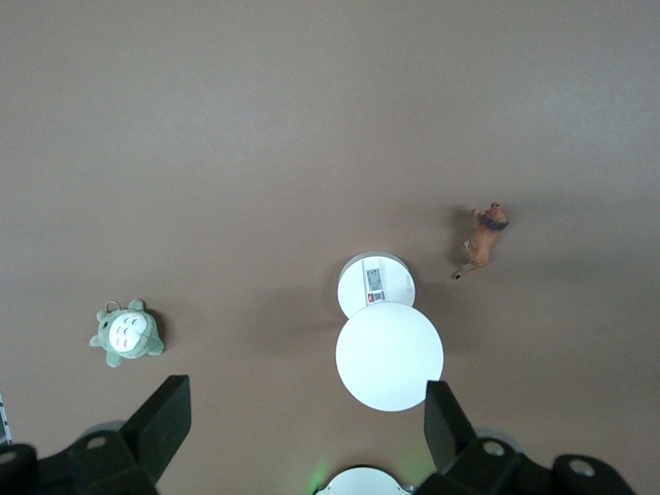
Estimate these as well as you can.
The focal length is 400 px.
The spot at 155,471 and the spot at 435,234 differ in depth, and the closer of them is the spot at 155,471.
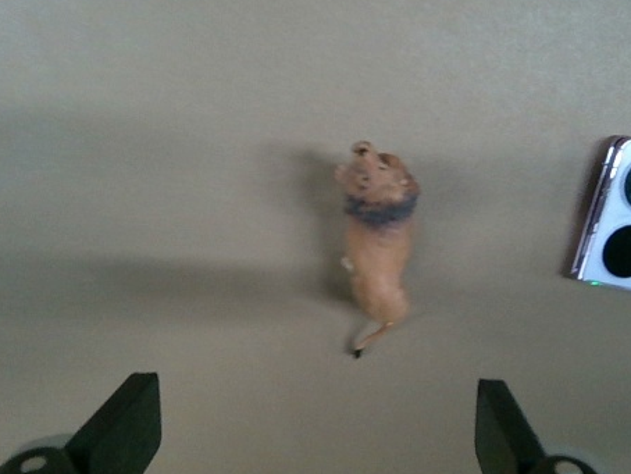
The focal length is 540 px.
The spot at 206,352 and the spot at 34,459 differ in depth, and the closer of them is the spot at 34,459.
